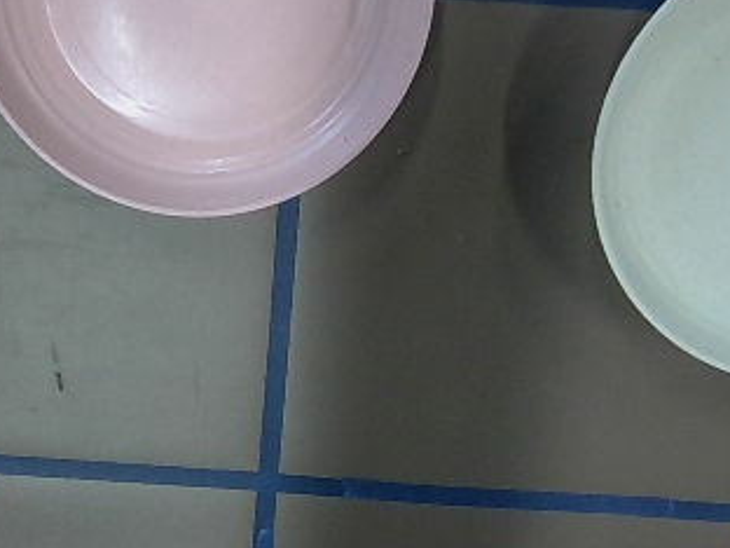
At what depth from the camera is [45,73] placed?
0.468 metres

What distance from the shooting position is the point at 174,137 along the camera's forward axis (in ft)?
1.558

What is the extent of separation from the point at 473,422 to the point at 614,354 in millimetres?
72

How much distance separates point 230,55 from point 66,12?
0.238ft

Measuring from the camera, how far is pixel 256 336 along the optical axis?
0.506 meters

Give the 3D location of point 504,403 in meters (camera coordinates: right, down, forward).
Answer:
(0.065, 0.061, 0.522)

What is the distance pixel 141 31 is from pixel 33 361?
0.161 meters

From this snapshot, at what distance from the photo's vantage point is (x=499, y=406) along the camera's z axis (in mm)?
522

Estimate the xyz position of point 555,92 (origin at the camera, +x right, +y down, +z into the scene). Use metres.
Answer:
(0.083, -0.079, 0.483)

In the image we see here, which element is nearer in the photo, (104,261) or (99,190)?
(99,190)

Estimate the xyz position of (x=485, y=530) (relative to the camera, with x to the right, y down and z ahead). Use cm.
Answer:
(5.7, 12.3, 53.5)

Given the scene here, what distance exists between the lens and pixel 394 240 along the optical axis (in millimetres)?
498

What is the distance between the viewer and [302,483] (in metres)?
0.525

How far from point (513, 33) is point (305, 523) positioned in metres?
0.248

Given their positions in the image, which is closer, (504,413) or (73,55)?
(73,55)

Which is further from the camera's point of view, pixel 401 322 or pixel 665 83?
pixel 401 322

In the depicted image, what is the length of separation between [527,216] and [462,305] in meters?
0.050

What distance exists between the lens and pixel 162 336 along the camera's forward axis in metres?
0.504

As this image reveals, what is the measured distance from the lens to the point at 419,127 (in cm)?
48.5

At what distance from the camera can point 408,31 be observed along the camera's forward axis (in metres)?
0.462

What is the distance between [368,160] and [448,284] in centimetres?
6.8
